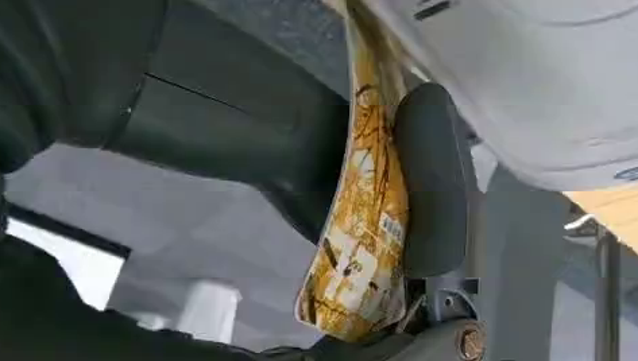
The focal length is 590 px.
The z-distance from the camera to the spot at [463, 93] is 13 centimetres.
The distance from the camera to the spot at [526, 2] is 11 centimetres.
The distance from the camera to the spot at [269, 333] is 335 centimetres.
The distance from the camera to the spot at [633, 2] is 10 centimetres.
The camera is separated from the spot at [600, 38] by 11 centimetres.
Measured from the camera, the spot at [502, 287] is 117 centimetres away.
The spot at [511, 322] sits 115 centimetres from the camera.
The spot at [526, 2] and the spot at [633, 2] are 2 centimetres apart.
